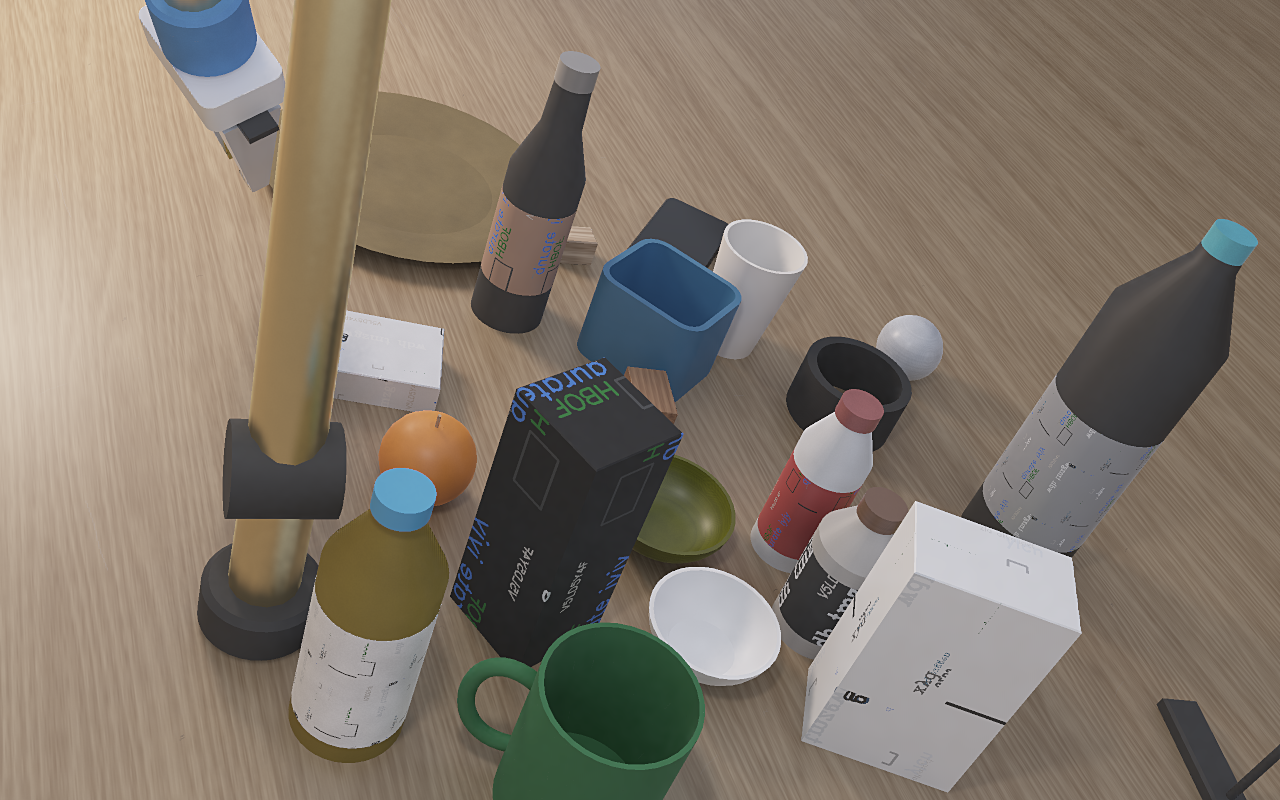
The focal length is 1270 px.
**Question:** I need to know which of point (493, 515) and point (588, 246) is farther from the camera.
1) point (588, 246) 2) point (493, 515)
**Answer:** 1) point (588, 246)

**Question:** The box near (561, 507) is how far from the camera?
1) 70 centimeters 2) 107 centimeters
**Answer:** 1) 70 centimeters

**Question:** What's the depth to the bottle near (537, 205)?
1) 95 centimeters 2) 156 centimeters 3) 36 centimeters 4) 58 centimeters
**Answer:** 1) 95 centimeters

